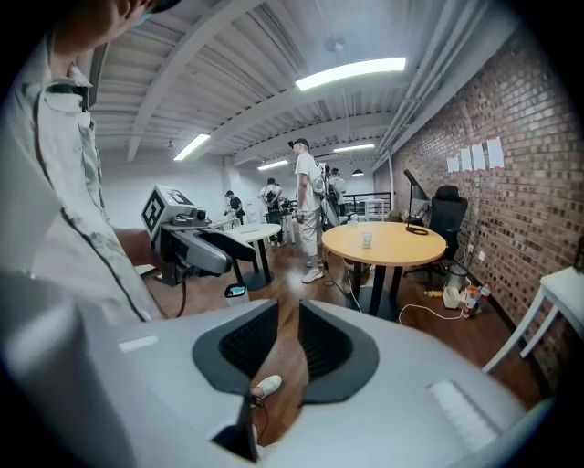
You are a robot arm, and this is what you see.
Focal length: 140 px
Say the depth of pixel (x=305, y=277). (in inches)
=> 70.1 in.
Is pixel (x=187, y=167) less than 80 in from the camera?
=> No.
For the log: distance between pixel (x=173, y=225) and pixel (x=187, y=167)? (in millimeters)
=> 4421 mm.
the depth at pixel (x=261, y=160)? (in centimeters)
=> 516.7 cm.
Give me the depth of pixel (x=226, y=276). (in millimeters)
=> 2138 mm.
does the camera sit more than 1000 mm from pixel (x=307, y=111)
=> Yes.
